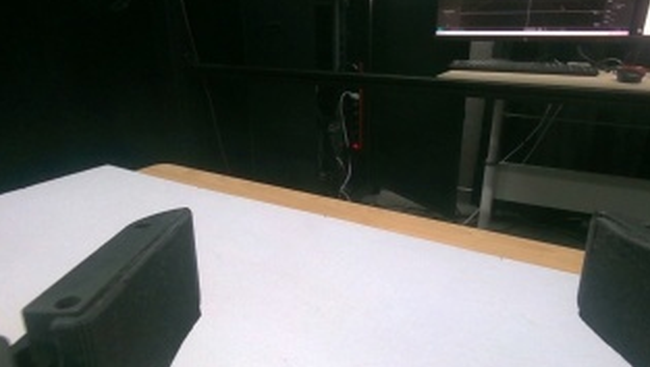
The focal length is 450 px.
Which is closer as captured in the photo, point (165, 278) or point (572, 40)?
point (165, 278)

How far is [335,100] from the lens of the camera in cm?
221.1

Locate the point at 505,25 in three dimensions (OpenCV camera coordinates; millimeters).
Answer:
(659, -575, 1642)

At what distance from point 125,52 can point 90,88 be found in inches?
6.48

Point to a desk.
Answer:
(545,81)

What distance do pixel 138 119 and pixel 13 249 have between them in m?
1.057

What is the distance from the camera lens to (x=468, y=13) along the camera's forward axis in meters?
1.685

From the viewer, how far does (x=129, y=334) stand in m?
0.066

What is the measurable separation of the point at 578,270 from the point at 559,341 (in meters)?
0.143

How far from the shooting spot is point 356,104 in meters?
2.382

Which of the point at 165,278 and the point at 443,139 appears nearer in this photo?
the point at 165,278

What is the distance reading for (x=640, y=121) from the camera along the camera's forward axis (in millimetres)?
1869

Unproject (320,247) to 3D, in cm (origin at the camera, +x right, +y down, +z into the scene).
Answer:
(-0.4, 6.7, 46.4)

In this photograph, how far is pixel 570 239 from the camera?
1868 millimetres

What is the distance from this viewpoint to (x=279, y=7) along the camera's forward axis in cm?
177.0

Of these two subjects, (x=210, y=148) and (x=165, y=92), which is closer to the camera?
(x=165, y=92)

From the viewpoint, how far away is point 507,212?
2052 mm

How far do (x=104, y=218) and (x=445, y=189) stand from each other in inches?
77.09
